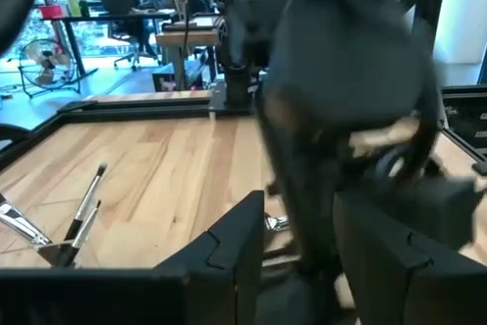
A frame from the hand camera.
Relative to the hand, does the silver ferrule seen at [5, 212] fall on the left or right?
left
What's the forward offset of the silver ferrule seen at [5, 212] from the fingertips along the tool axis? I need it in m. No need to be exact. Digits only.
0.12
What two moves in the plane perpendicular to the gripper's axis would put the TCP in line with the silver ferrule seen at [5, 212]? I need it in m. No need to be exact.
0.22 left; 0.07 down
